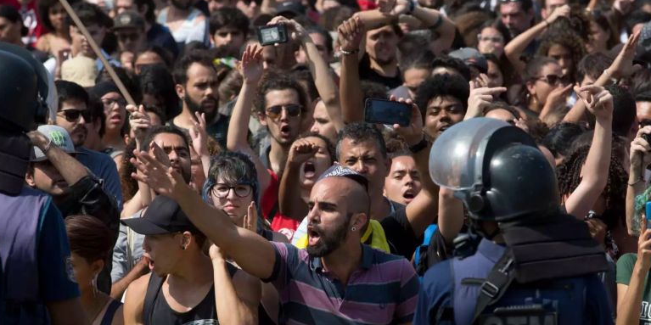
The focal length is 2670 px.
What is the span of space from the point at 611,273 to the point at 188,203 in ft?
9.04

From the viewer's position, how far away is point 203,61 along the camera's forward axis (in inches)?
762

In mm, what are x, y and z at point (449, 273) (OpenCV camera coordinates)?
(387, 347, 8348)

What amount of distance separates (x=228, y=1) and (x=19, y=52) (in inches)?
755

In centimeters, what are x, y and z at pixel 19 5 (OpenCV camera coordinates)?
(-317, -162, 2758)

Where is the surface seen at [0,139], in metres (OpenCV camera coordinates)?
(-1.03, -0.07, 8.46)

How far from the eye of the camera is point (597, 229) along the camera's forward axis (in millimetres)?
13433

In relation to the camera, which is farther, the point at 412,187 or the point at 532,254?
the point at 412,187

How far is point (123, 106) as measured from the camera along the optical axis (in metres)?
18.4

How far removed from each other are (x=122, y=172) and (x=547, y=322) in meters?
7.97

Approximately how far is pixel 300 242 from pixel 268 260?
204 cm

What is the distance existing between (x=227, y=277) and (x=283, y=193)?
13.0 feet

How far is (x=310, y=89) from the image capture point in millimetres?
18030

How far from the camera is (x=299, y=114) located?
55.6 ft

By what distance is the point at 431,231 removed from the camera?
12.8 m

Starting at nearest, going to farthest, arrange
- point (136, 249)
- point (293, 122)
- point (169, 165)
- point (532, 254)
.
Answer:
1. point (532, 254)
2. point (169, 165)
3. point (136, 249)
4. point (293, 122)

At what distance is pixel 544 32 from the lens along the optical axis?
2286cm

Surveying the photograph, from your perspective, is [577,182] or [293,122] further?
[293,122]

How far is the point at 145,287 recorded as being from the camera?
11.4m

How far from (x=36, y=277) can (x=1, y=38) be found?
52.2 feet

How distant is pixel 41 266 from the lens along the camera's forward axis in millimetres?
8456

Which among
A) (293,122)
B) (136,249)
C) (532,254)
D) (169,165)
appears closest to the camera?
(532,254)

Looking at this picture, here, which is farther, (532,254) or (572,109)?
(572,109)
